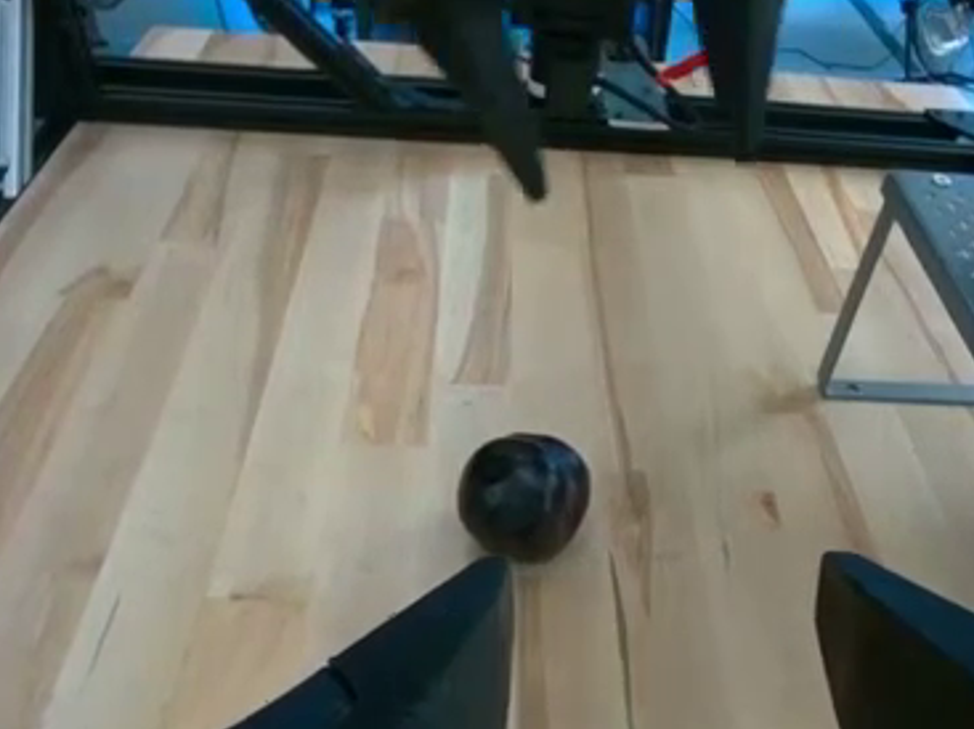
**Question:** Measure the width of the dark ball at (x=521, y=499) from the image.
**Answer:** 5.6cm

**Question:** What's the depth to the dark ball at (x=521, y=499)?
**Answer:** 36.2cm

